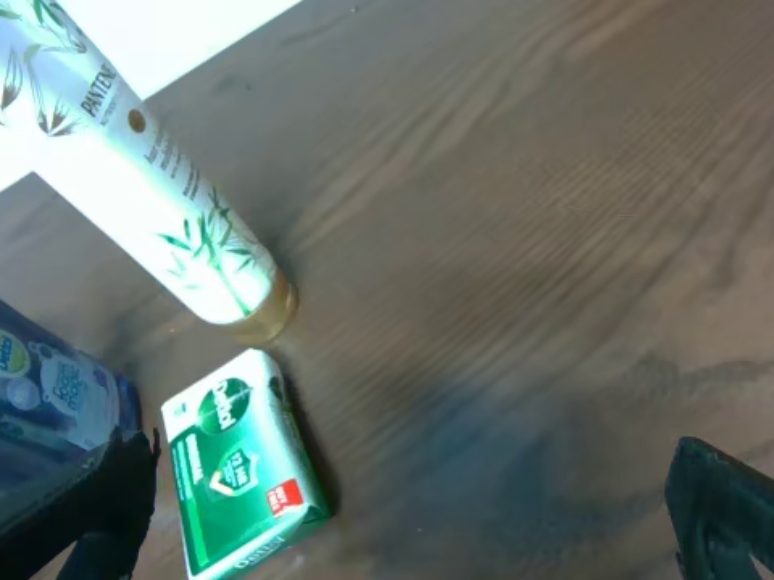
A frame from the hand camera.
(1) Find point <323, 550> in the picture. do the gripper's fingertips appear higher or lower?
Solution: higher
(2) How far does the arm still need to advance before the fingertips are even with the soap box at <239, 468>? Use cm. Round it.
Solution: 9
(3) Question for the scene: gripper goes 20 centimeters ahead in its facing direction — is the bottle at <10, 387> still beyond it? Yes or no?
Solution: no
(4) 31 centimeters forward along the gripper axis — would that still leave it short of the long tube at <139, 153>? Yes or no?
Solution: no
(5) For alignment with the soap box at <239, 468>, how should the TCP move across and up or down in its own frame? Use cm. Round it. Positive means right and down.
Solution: [-7, 8]
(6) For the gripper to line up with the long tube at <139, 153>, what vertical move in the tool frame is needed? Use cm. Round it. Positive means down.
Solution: -3
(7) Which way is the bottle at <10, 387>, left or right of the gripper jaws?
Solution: left
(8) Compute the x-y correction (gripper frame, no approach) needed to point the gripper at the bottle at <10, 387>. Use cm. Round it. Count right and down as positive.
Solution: [-16, 5]
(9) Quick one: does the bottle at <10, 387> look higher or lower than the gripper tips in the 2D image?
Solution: higher
